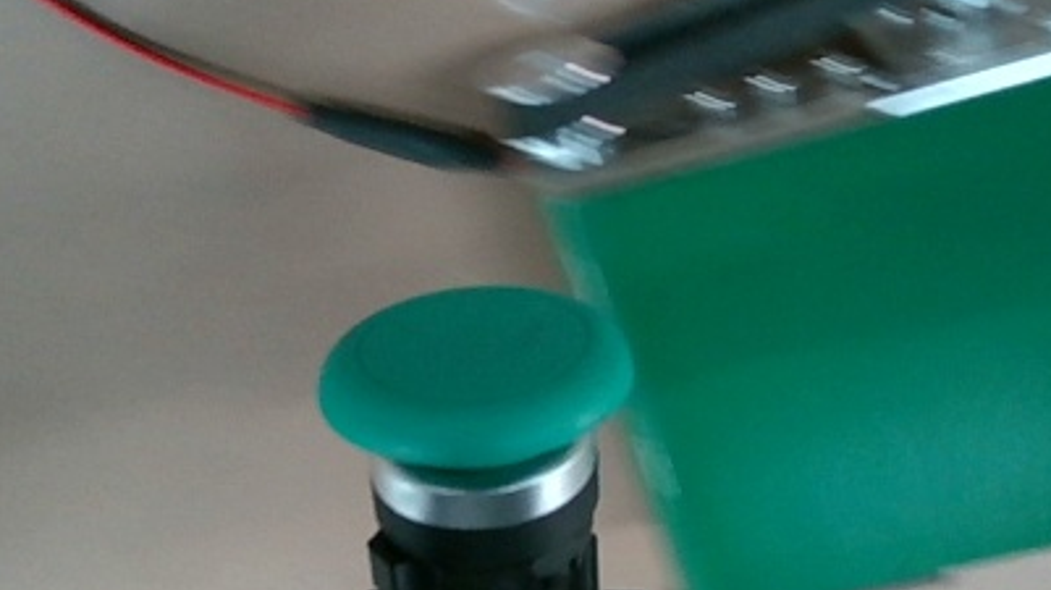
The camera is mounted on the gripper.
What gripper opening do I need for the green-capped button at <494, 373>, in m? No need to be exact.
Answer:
Best guess: 0.04 m.
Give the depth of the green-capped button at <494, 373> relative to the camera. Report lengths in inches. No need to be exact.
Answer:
Its depth is about 5 in.
